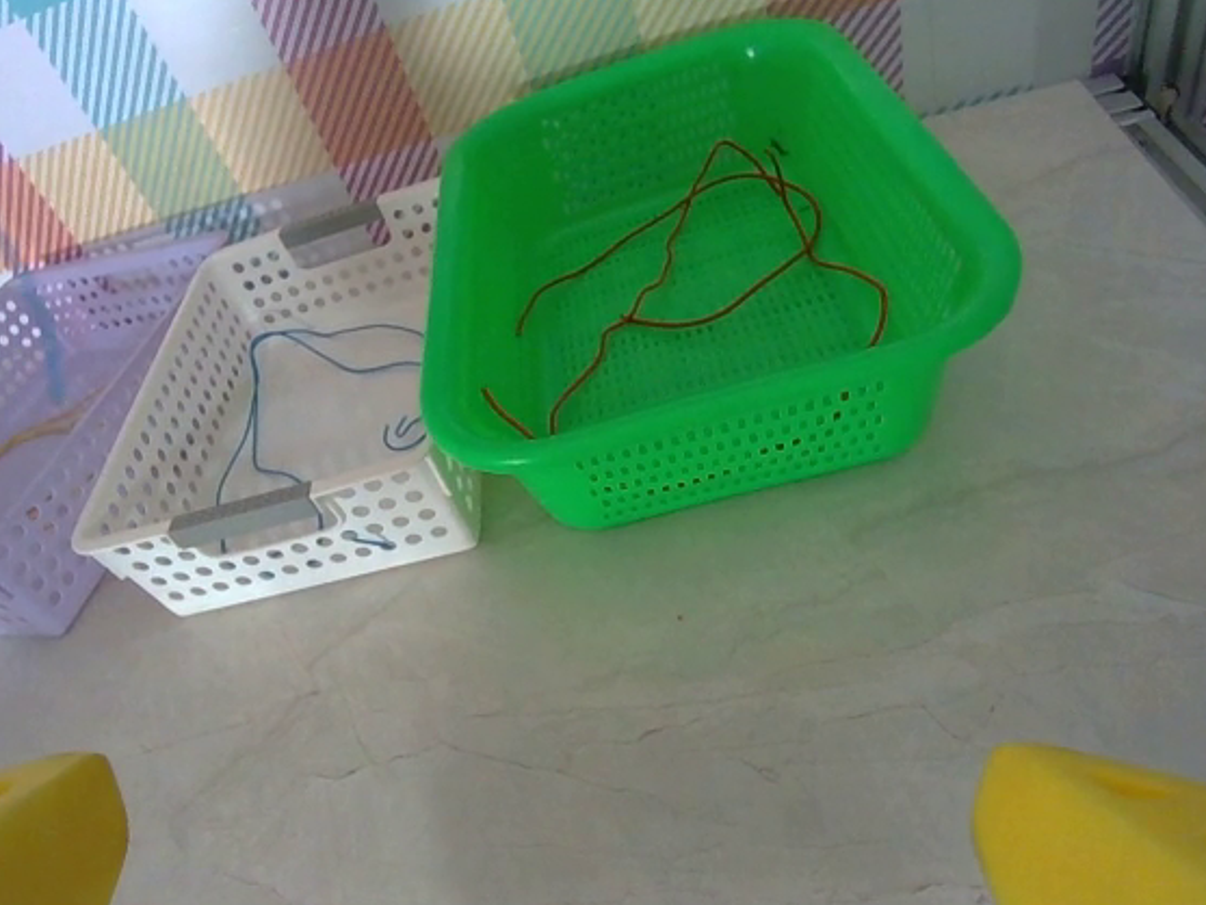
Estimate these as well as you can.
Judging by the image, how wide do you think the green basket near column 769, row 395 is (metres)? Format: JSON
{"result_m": 0.266}
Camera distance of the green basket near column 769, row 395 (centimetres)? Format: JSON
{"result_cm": 33.8}
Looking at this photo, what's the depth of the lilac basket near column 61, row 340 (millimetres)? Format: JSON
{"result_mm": 791}
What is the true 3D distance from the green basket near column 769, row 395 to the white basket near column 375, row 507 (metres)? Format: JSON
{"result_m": 0.197}
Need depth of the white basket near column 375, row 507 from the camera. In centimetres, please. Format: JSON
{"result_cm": 42.1}
